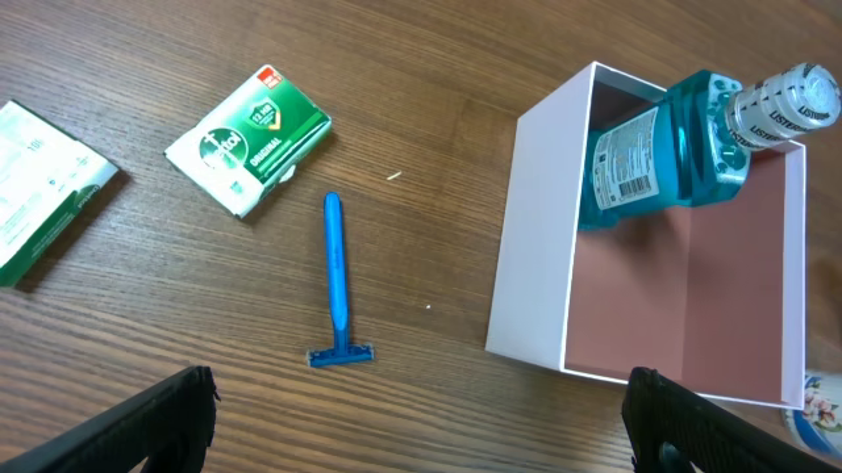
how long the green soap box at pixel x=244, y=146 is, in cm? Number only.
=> 8.5
